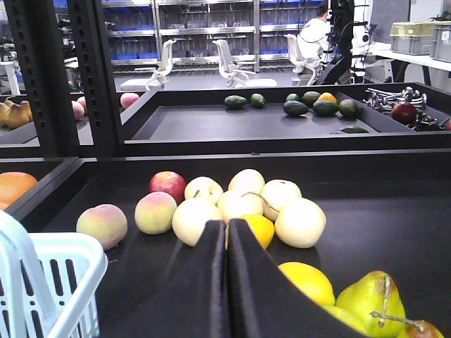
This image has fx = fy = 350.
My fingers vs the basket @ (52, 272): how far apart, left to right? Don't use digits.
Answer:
Left by seven inches.
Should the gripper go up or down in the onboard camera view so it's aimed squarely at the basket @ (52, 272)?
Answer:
Down.
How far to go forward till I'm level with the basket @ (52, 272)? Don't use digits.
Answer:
Eight inches.
